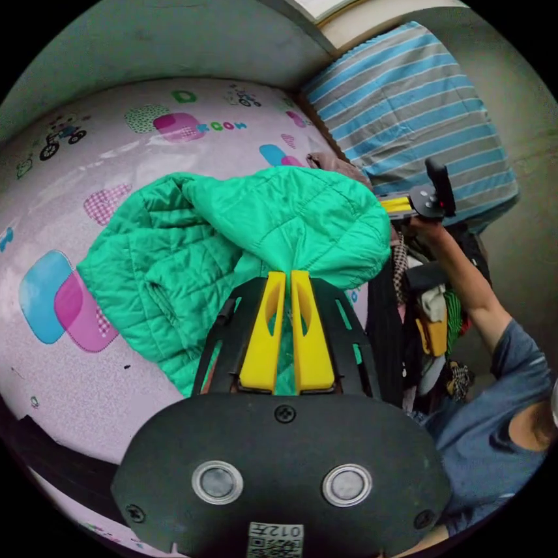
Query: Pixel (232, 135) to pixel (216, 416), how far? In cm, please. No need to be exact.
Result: 54 cm
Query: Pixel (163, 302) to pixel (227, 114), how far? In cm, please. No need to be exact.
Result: 53 cm
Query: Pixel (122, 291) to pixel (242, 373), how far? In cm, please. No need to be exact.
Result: 19 cm
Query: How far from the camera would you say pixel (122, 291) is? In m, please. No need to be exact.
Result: 0.16 m
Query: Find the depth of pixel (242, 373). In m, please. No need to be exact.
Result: 0.06 m
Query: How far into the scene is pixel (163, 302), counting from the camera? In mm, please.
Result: 188 mm
